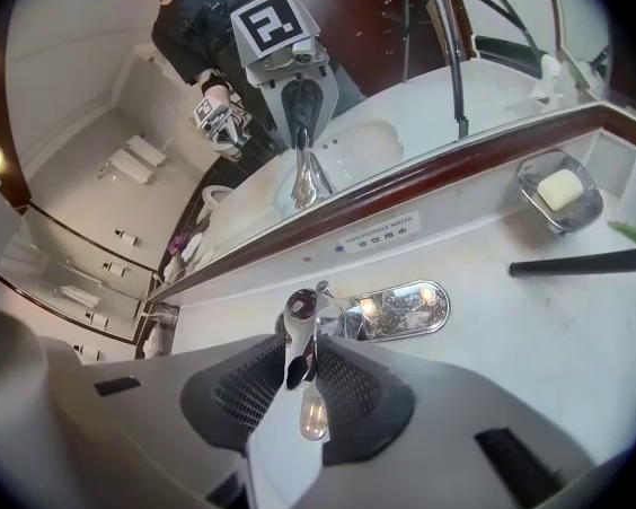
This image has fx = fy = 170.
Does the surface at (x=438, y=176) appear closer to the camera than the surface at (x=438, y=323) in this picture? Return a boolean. True
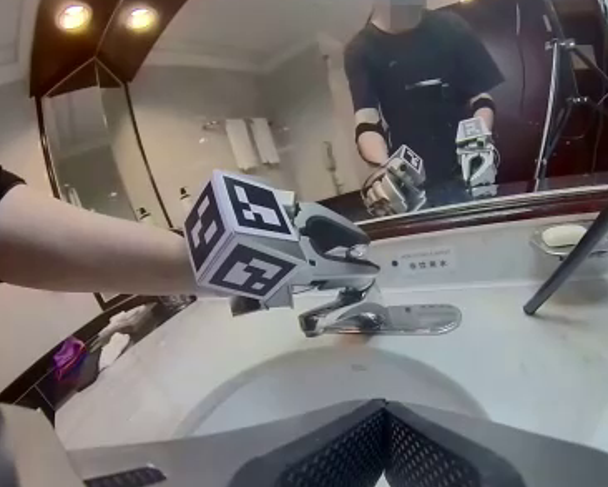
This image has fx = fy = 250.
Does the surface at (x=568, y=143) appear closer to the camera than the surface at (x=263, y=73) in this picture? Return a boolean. True
